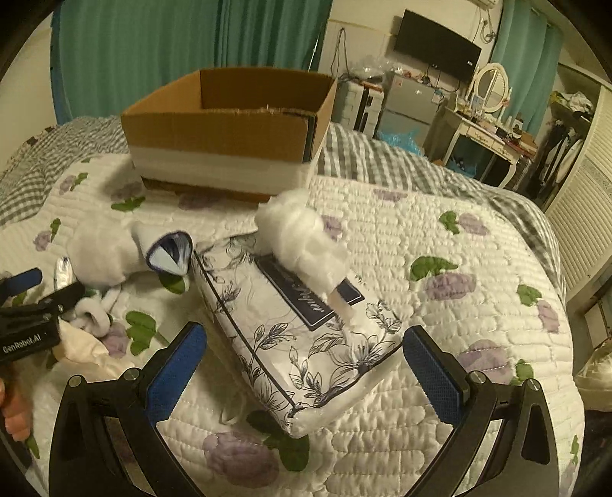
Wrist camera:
**Is the point at (x=176, y=171) at less than 13 centimetres from the camera? (yes/no)**
No

**How far off is the point at (x=363, y=310) from whoever took this picture? (Unit: centimeters) Digits only.**
11.0

**Checking: how far is the point at (x=140, y=353) from my camera right now? (Unit: centimeters) Digits only.**
13.2

**Can you tell if the point at (x=484, y=319) is more than 10 centimetres away from the camera? (yes/no)**
Yes

**By how much does the camera's distance to the point at (x=323, y=63) exceed its distance to the point at (x=249, y=249)? (Unit: centimeters) Digits only.**
131.9

**Depth estimate for the point at (x=326, y=192), please. (Unit: centimeters) Digits only.**
27.3

**If you stretched a string from the point at (x=323, y=63) straight to the point at (x=176, y=171), how long would it be? (Unit: centimeters) Digits only.**
195.5

